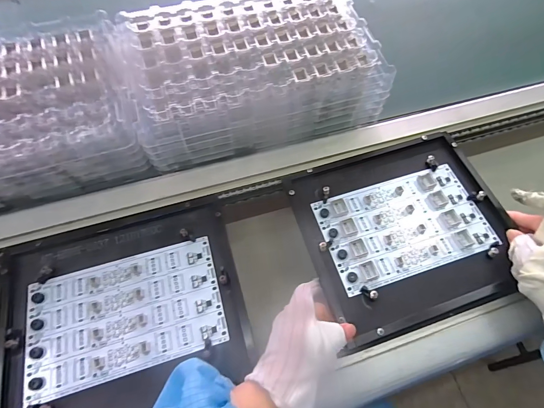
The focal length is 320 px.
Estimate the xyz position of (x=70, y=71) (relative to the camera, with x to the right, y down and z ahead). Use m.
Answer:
(-0.250, -0.166, 0.414)

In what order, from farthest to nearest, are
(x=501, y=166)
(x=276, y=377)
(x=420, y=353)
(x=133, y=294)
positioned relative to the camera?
1. (x=501, y=166)
2. (x=133, y=294)
3. (x=420, y=353)
4. (x=276, y=377)

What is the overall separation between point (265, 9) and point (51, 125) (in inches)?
12.73

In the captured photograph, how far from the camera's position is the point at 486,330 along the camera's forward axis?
355mm

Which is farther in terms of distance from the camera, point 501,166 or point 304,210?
point 501,166

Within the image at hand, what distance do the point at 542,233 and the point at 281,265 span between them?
33.4 cm

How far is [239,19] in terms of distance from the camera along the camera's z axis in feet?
1.504

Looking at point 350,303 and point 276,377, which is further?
point 350,303

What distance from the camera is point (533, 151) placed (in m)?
0.608

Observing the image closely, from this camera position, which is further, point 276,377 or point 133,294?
point 133,294

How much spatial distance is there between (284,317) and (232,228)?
243 mm

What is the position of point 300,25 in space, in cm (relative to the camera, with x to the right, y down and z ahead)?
(4.2, -25.0, 44.6)

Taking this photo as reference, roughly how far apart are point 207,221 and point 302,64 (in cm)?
24.1

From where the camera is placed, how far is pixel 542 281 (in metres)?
0.307

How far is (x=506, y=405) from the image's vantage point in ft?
3.024

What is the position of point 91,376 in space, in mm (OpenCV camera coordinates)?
(-188, 181, 348)

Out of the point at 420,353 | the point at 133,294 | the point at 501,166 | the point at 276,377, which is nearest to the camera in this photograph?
the point at 276,377

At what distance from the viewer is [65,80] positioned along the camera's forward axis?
40.7cm

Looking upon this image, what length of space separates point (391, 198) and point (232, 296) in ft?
0.794

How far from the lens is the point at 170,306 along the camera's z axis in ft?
1.241

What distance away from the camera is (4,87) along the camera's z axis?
404mm

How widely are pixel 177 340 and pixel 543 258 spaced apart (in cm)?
39.9

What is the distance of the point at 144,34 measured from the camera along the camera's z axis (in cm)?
44.4
